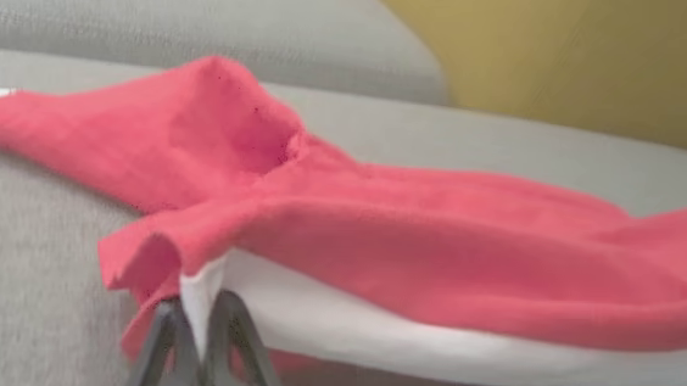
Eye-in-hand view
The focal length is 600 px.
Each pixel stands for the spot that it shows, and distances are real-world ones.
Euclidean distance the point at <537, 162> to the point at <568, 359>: 307 mm
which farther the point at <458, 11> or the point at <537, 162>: the point at <458, 11>
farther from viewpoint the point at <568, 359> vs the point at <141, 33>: the point at <141, 33>
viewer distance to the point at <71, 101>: 230 mm
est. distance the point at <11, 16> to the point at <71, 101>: 313 mm
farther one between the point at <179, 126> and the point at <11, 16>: the point at <11, 16>
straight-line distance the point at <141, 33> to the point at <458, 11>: 408 mm
